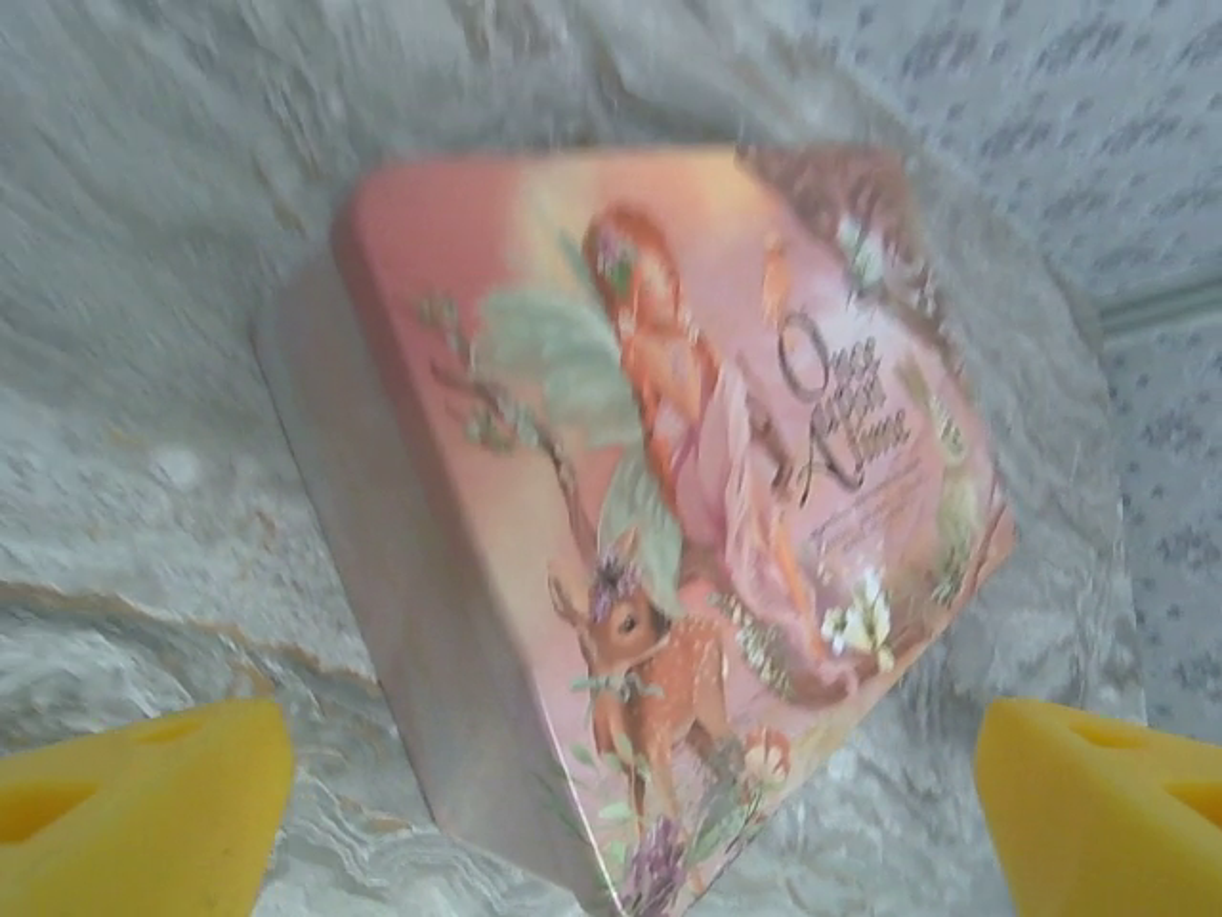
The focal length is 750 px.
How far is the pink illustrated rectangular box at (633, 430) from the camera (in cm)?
18.8
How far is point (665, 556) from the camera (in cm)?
18.5
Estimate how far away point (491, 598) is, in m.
0.15
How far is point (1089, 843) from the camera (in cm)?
7.2
